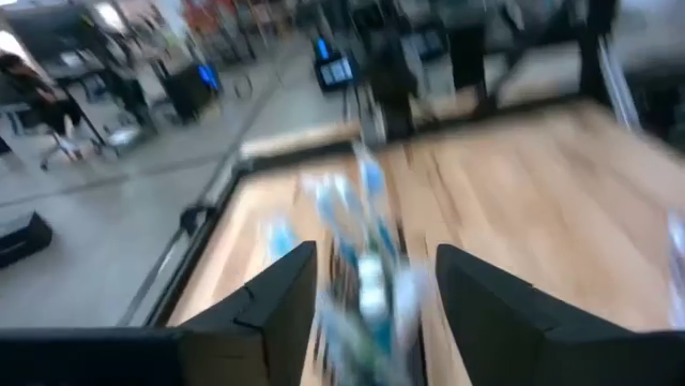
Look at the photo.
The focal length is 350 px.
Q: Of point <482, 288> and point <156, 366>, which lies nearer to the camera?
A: point <156, 366>
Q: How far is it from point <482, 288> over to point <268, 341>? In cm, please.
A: 4.7
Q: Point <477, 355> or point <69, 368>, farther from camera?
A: point <477, 355>
